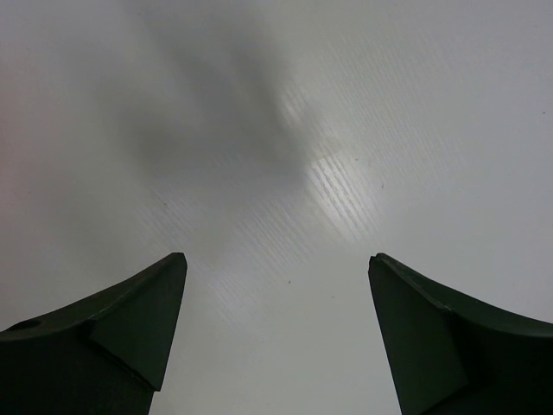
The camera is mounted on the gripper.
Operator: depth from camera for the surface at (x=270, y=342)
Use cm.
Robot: approx. 30.3 centimeters
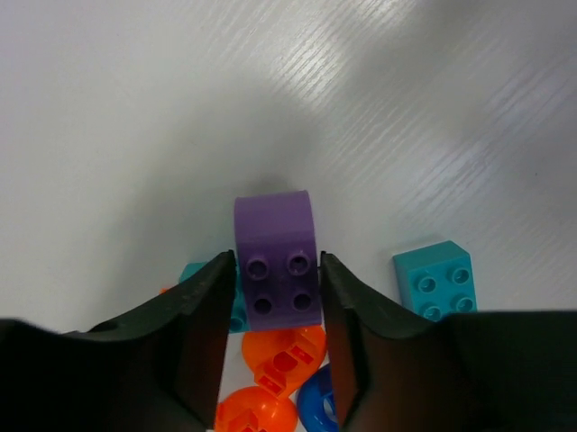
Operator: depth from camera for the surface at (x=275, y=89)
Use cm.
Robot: approx. 15.5 centimeters
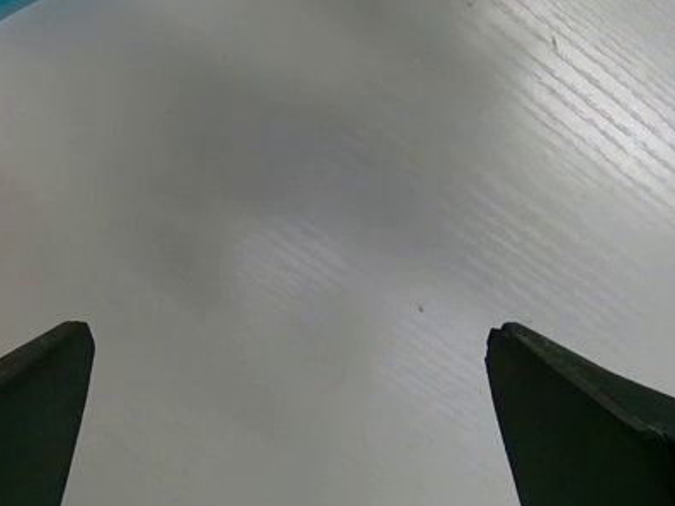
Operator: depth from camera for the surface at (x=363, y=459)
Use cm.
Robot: approx. 29.4 centimeters
